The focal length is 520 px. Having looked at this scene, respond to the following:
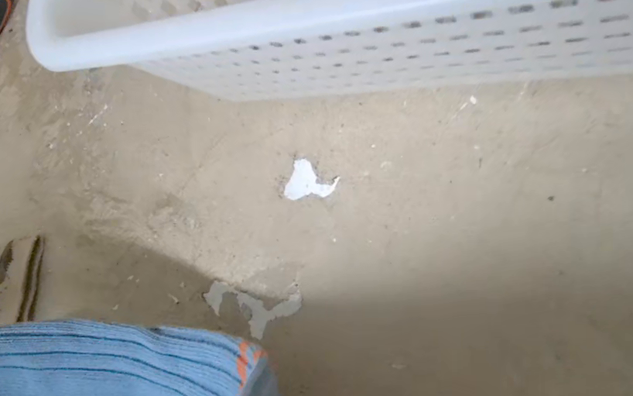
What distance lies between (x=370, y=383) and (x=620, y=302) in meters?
0.097

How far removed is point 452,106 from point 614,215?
8.0 centimetres

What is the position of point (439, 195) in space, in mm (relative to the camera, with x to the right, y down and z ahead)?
(53, 1, 234)

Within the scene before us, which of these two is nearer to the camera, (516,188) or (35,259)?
(516,188)

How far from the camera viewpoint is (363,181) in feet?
0.837

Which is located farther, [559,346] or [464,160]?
[464,160]

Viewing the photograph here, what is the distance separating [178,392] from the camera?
0.713 feet

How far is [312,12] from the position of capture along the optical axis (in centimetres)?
15.4

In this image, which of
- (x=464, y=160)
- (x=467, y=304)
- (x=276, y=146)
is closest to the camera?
(x=467, y=304)

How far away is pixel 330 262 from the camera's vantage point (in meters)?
0.249

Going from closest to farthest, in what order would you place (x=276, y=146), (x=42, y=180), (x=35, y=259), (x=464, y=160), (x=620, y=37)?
(x=620, y=37)
(x=464, y=160)
(x=276, y=146)
(x=35, y=259)
(x=42, y=180)

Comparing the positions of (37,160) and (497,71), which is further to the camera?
(37,160)

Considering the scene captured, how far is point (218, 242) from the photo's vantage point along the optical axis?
288 millimetres

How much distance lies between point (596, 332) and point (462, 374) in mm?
48

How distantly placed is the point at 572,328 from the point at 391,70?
4.48 inches

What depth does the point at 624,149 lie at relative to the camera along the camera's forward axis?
0.677 feet

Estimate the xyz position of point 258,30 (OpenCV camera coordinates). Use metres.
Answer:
(-0.018, -0.045, 0.163)

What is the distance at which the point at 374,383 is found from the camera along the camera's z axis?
0.717 ft

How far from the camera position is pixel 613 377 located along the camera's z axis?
0.181 meters

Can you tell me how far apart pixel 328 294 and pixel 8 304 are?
250mm

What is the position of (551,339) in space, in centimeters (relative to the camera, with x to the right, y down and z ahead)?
(8.6, 5.0, 19.4)

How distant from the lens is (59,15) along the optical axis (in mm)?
242

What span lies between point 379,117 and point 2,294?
29.2cm
